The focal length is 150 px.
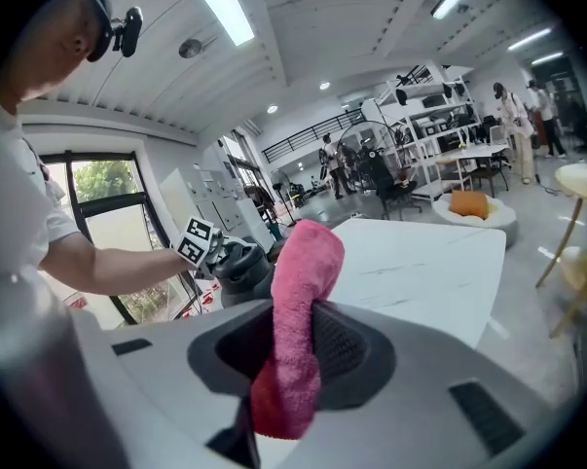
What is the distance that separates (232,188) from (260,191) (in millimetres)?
1614

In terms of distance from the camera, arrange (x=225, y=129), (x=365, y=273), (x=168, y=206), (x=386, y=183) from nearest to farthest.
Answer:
(x=365, y=273), (x=168, y=206), (x=386, y=183), (x=225, y=129)

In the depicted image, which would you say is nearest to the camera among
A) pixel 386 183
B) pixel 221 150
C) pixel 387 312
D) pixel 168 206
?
pixel 387 312

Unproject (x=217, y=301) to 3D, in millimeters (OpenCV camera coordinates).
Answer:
(-727, 649, 1263)

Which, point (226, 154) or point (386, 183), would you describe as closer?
point (386, 183)

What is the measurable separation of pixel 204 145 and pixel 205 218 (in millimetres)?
1913

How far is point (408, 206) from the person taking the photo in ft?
6.774

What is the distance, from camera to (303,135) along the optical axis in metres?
3.697

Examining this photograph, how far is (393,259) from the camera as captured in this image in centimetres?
37.3

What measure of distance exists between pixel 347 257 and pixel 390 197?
1.951m

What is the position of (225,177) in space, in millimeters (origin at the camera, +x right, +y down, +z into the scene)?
(-1111, -920, 2157)

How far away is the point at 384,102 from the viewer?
5.597 feet

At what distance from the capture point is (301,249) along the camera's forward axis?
108 mm

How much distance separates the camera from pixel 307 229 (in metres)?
0.116

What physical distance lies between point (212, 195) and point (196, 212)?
0.420 m

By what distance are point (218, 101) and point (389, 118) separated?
288.6 cm

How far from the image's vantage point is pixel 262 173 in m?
4.188

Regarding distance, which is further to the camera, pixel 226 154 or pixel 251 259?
pixel 226 154

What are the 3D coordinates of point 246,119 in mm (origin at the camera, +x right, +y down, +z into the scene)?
(-840, -2058, 2128)

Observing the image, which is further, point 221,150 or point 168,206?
point 221,150

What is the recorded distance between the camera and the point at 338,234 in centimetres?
70.8

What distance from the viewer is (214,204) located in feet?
5.602

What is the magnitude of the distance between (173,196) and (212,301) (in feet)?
4.063
